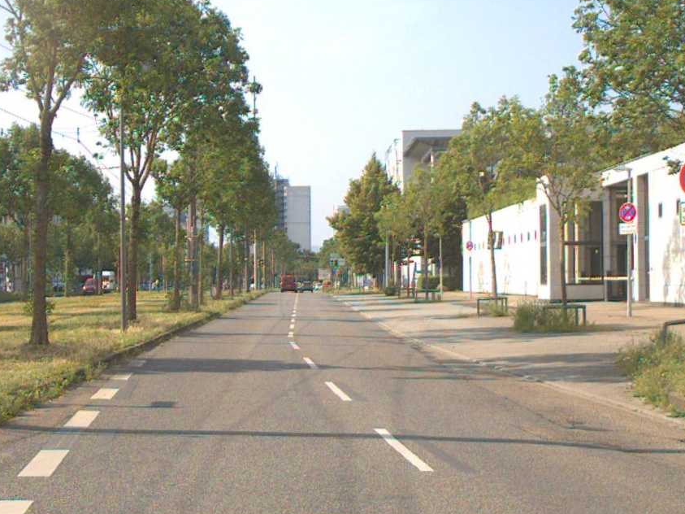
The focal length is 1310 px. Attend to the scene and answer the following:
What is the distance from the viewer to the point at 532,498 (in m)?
9.71

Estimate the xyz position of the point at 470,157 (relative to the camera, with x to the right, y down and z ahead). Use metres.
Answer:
(4.81, -3.56, 49.89)

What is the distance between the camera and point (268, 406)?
54.0 ft

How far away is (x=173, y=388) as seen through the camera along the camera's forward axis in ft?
62.7

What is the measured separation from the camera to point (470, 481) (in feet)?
34.6

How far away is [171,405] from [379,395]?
3294 mm

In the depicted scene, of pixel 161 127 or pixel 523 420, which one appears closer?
pixel 523 420

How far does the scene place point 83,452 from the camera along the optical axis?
1189cm

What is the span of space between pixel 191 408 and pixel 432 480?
6.15 metres

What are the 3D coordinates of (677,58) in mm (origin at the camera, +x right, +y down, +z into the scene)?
(5409, -3059, 21745)

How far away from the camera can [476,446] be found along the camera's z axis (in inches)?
507

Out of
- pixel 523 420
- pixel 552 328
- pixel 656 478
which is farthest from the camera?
pixel 552 328

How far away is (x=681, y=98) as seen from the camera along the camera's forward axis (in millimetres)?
23604

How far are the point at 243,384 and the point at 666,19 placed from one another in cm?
887

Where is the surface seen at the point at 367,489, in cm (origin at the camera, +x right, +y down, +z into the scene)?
(18, 167, 995)

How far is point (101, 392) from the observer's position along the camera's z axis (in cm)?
1815

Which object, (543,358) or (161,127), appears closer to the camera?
(543,358)

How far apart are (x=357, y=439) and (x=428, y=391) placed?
241 inches

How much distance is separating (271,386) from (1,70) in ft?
21.4

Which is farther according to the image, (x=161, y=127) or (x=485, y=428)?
(x=161, y=127)

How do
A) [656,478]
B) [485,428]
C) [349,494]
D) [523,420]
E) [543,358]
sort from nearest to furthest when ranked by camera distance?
[349,494] < [656,478] < [485,428] < [523,420] < [543,358]

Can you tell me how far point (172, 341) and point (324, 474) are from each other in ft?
73.2

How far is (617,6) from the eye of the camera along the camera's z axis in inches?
909
